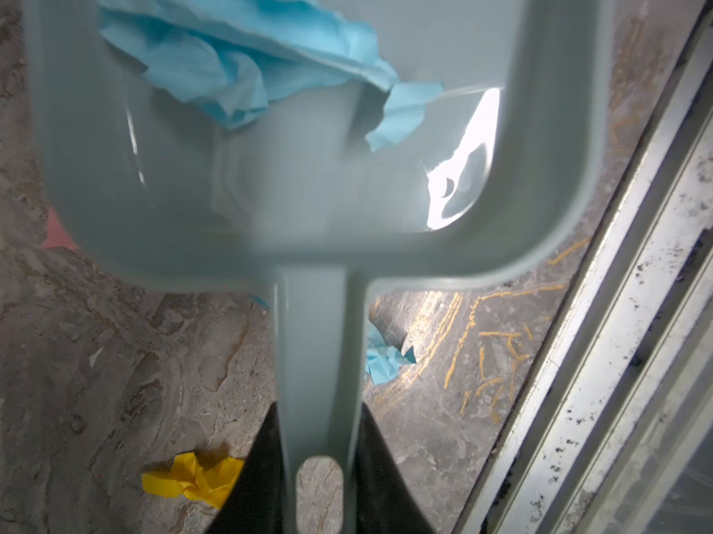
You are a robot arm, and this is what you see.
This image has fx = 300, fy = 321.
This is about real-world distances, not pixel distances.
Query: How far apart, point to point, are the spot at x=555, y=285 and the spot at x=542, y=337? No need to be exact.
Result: approx. 3 cm
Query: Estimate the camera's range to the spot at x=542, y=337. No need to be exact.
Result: approx. 17 cm
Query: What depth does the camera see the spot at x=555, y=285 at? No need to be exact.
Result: approx. 16 cm
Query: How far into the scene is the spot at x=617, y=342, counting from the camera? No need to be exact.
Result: approx. 17 cm
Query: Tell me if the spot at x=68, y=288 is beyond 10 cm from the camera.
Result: yes
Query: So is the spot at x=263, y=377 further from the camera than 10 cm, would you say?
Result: yes
